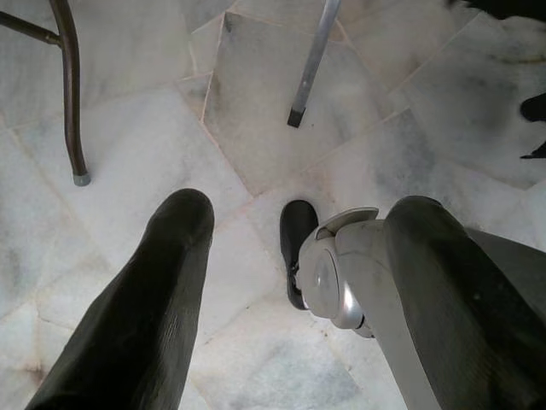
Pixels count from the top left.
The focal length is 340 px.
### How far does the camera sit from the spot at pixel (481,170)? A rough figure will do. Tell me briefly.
About 61 cm from the camera.

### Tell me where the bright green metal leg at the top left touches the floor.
That leg is brown, not green.

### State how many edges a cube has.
A cube has 12 edges.

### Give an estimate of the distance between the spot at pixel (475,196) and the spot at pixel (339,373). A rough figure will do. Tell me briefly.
~40 cm

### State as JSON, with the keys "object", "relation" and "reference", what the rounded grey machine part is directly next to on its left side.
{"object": "rounded grey machine part", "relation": "next to", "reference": "black wheel-like piece"}

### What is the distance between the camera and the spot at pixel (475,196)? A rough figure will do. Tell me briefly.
The depth is 61 cm.

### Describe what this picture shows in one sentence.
Two dark gripper fingers point over a pale, marble-like tiled floor, with a rounded grey machine part, a black wheel-like piece and thin metal legs in view.

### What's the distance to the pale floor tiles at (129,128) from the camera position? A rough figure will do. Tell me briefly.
Depth: 58 cm.

